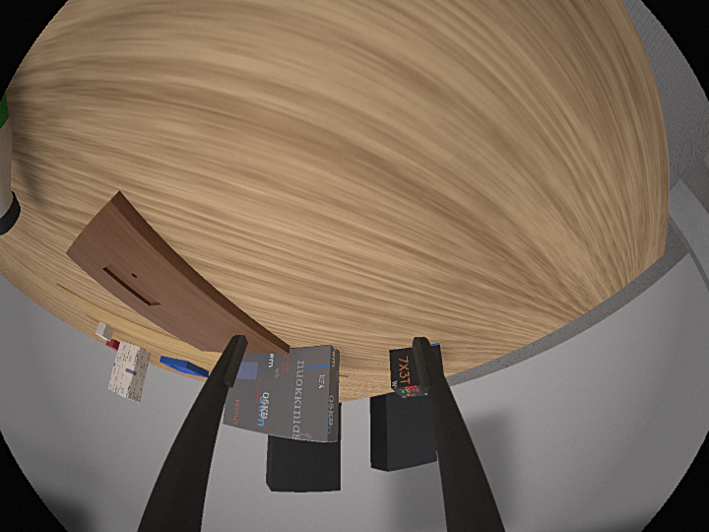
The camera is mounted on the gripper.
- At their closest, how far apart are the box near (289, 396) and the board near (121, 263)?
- 0.005 metres
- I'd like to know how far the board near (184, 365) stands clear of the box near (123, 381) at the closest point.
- 0.035 metres
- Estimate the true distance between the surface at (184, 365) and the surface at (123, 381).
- 0.155 metres
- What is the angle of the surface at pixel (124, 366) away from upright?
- 0°
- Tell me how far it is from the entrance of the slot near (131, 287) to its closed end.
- 0.003 metres
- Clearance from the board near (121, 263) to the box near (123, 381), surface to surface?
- 0.247 metres
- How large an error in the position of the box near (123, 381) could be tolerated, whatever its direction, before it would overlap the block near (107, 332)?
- 0.075 metres
